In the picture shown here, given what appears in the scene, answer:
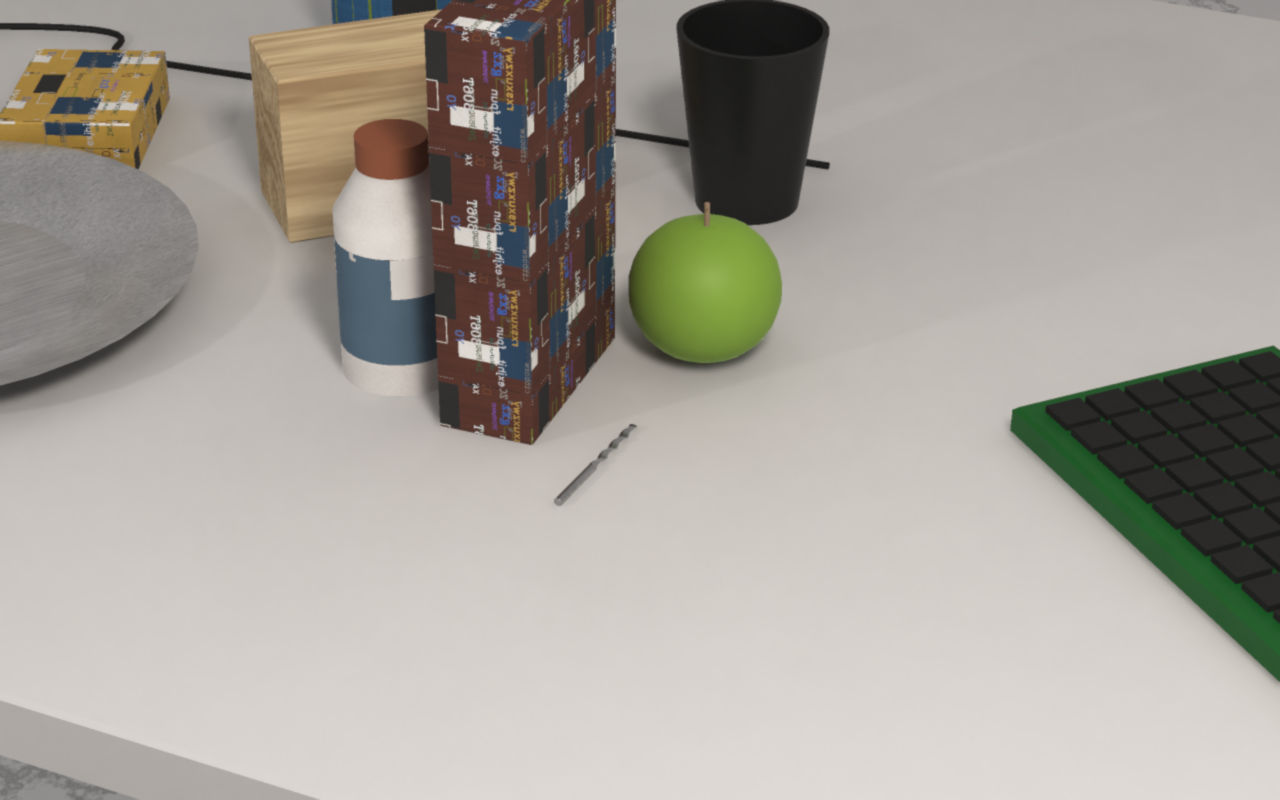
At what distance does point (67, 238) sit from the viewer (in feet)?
3.723

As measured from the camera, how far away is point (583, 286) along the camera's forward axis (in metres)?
1.016

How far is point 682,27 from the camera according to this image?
3.729 ft

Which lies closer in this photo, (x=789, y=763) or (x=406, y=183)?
(x=789, y=763)

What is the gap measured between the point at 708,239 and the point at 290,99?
21.5 centimetres

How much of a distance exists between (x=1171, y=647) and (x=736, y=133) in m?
0.358

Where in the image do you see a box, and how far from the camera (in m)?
(89, 102), 1.208 m

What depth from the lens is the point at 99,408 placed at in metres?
1.017

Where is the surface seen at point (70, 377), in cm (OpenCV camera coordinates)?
(-24.1, -1.0, 103.8)

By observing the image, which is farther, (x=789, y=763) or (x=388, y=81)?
(x=388, y=81)

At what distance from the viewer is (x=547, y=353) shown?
0.990 meters

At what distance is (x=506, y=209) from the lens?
3.091ft

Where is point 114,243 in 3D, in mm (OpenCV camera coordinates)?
(-241, -72, 1122)

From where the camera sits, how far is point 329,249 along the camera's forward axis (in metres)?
1.138

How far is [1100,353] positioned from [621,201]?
25.2 centimetres

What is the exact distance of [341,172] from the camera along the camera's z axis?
1.133 meters

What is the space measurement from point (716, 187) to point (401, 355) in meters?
0.210

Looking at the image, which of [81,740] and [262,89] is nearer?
[81,740]
